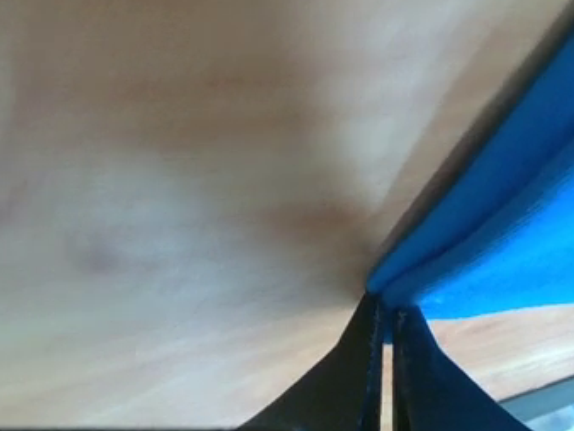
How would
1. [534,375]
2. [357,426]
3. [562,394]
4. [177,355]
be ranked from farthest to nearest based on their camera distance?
[562,394], [534,375], [177,355], [357,426]

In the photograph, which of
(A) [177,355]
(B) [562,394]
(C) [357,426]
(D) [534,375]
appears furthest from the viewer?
(B) [562,394]

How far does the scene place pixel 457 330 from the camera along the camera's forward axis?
8.04 inches

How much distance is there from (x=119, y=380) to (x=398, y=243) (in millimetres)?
66

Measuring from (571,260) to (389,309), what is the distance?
4.4 centimetres

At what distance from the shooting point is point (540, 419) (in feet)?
1.622

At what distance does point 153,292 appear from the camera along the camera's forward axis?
0.369 ft

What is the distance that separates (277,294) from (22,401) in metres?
0.053

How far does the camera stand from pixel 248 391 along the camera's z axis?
186 millimetres

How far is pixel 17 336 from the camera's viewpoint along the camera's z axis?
0.112 meters

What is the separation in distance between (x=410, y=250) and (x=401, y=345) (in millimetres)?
21

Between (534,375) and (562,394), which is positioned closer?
(534,375)

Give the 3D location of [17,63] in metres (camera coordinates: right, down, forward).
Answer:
(-0.024, -0.014, 0.064)

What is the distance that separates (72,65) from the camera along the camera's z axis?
0.065 m

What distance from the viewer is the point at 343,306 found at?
0.149 meters

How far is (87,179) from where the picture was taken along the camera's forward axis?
81 millimetres

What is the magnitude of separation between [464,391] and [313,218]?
0.036 meters

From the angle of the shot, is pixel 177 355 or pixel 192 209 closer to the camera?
pixel 192 209

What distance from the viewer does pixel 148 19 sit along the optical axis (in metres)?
0.063

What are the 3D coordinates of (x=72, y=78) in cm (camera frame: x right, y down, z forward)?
(-2.0, -1.3, 6.7)

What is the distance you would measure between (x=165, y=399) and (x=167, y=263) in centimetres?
7.2

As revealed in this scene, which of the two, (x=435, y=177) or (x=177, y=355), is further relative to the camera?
(x=177, y=355)

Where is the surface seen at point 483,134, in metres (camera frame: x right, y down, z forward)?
(0.031, -0.013, 0.100)
